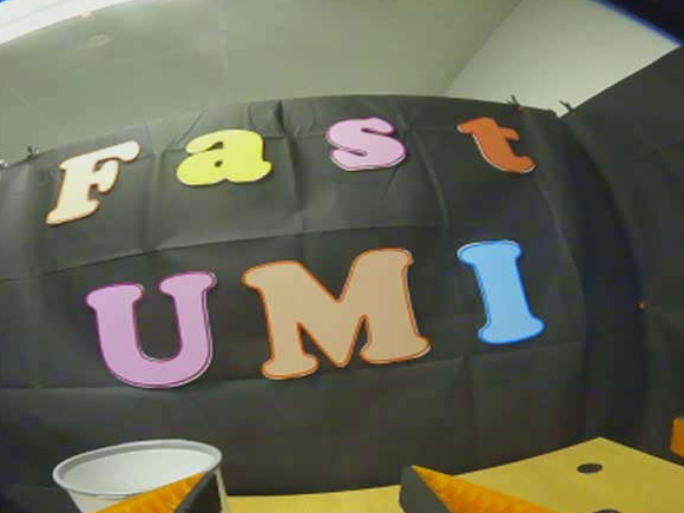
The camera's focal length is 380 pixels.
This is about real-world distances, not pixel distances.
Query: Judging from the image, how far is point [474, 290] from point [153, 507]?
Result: That's roughly 663 mm.
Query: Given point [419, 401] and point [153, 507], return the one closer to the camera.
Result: Going with point [153, 507].
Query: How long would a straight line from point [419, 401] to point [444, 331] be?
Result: Best guess: 147 mm.
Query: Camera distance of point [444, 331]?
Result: 645 mm.
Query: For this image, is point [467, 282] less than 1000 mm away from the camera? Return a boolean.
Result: true
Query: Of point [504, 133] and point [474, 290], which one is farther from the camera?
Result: Point [504, 133], I'd say.
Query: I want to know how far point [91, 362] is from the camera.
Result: The depth is 567 mm.
